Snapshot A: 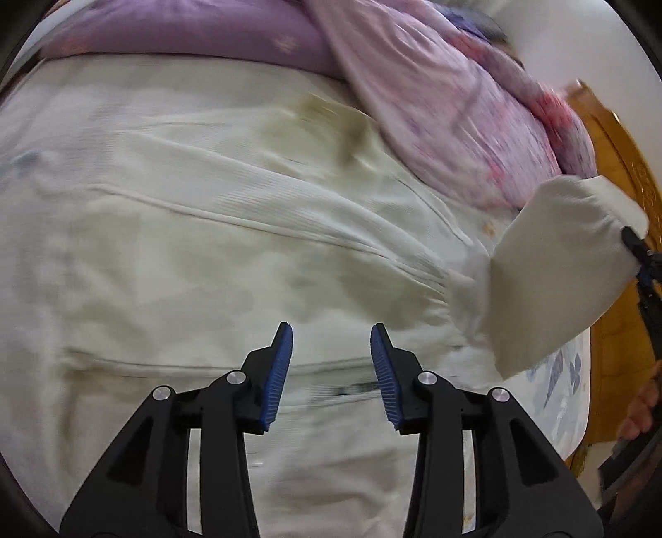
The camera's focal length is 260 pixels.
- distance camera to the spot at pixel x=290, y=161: 28.0 cm
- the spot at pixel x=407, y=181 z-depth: 34.9 cm
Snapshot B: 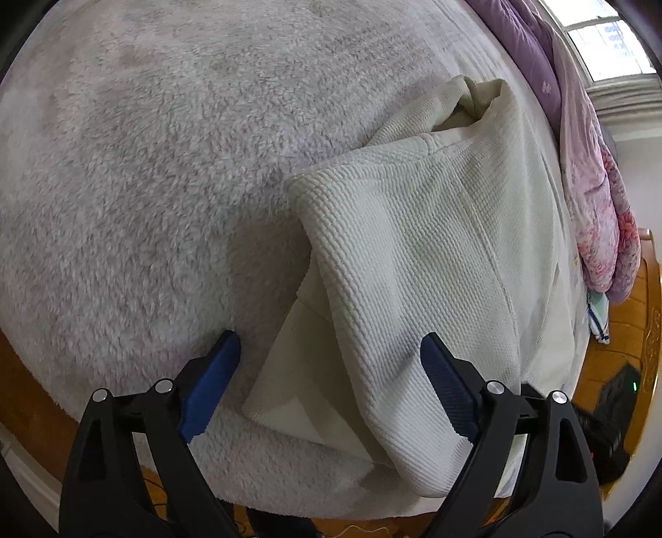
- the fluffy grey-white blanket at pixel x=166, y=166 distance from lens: 8.9 cm
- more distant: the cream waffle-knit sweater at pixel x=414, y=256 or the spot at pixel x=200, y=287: the cream waffle-knit sweater at pixel x=414, y=256
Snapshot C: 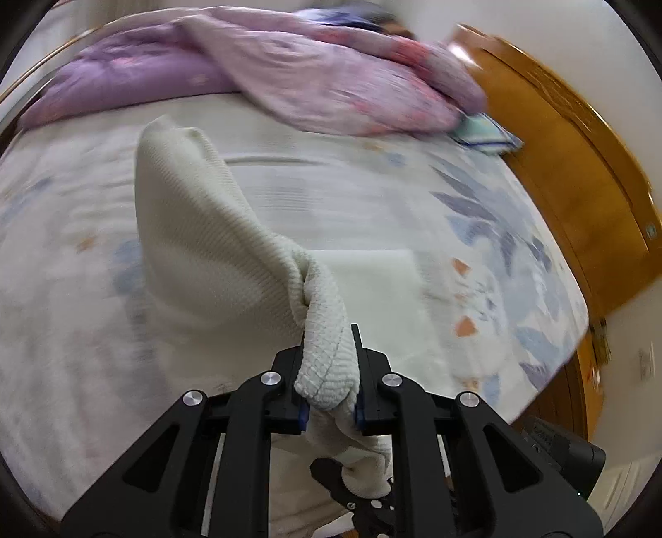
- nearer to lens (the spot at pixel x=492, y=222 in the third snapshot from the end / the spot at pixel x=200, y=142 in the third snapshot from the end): the spot at pixel x=200, y=142 in the third snapshot from the end
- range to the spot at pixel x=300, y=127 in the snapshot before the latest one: 11.8 cm
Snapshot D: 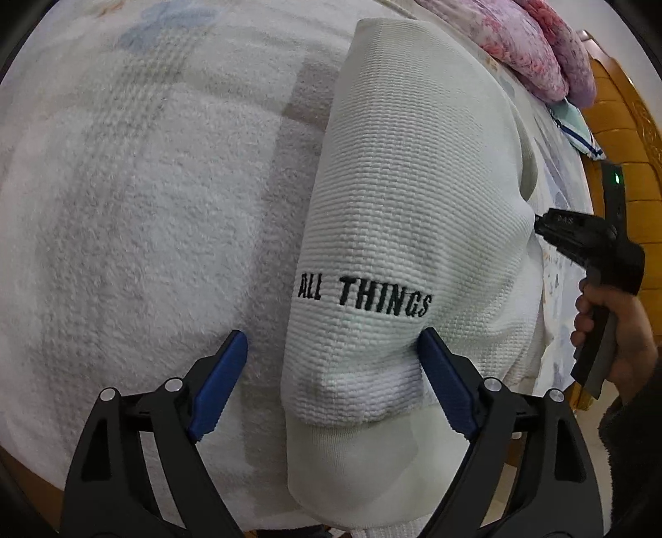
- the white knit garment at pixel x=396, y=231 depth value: 8.9 cm
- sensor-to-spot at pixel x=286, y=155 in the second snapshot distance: 11.4 cm
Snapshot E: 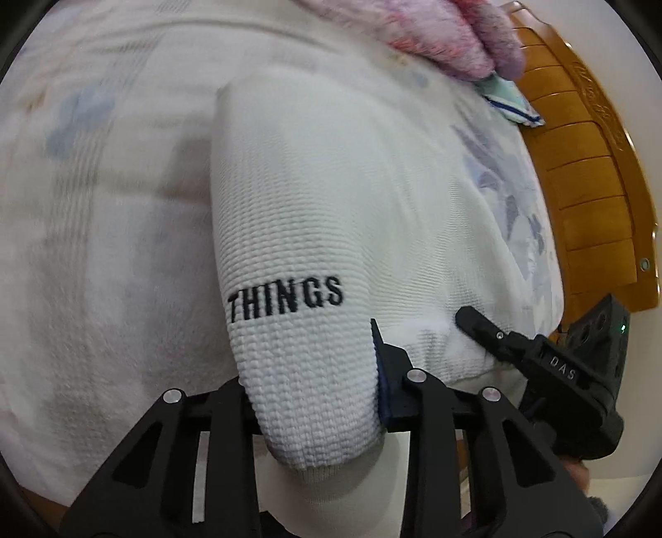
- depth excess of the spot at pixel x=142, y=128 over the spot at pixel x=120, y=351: 2.6 cm
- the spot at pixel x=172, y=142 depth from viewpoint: 16.8 cm
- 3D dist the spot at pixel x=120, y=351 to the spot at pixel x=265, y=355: 14.3 cm
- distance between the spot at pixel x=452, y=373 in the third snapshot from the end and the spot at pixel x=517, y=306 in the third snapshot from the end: 30.1 cm
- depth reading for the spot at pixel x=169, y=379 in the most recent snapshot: 14.3 cm
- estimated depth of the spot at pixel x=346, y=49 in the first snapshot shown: 30.0 cm
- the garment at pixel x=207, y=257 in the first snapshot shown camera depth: 21.5 cm
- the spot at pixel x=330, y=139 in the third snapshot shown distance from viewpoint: 52.9 cm
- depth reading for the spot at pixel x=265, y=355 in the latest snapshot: 7.3 cm
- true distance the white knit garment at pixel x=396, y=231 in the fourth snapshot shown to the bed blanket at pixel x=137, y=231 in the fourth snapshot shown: 11.9 cm
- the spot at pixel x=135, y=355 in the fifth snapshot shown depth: 13.2 cm
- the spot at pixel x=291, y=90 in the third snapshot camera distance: 51.2 cm
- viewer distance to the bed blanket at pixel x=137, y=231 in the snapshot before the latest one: 9.6 cm
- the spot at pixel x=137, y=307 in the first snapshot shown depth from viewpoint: 17.5 cm
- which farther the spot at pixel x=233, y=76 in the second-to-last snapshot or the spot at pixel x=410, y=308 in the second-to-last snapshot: the spot at pixel x=233, y=76 in the second-to-last snapshot
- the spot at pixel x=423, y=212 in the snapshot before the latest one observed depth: 9.0 cm
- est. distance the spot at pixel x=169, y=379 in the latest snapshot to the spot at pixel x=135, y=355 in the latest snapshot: 3.1 cm
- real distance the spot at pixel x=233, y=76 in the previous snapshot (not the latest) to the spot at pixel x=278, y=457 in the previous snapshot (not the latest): 24.5 cm
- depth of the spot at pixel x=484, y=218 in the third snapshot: 60.6 cm
